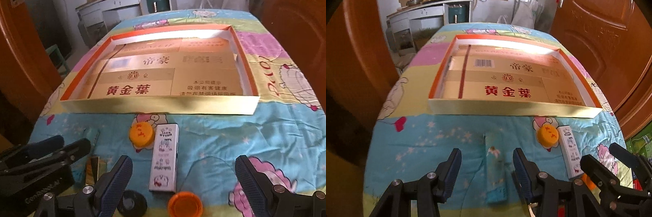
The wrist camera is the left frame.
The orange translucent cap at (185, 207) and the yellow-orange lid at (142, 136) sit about nine centimetres from each other.
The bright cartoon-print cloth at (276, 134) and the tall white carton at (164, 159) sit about thirteen centimetres from each other.
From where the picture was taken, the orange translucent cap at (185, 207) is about twelve centimetres away.
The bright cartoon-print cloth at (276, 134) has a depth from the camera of sixteen centimetres.
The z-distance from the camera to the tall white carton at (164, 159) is fifteen centimetres.
